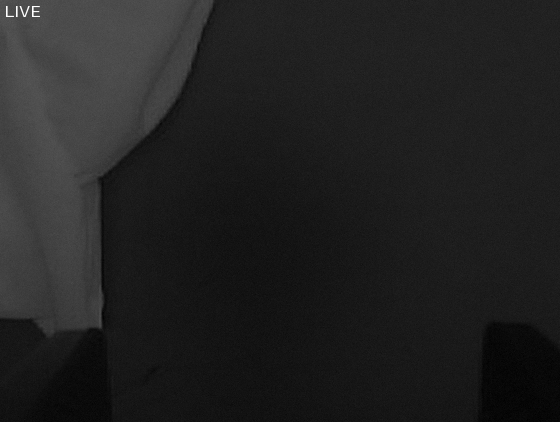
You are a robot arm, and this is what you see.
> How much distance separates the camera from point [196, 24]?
28.2 centimetres
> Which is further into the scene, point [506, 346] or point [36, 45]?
Point [36, 45]
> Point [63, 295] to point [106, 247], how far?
2.3 centimetres
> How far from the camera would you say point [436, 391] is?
29.7 centimetres
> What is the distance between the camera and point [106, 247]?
28.8 centimetres
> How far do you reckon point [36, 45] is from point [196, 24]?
4.7 centimetres
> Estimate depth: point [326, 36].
28.7 centimetres
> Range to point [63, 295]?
27.1 centimetres
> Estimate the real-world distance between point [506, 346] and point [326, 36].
19.0 centimetres
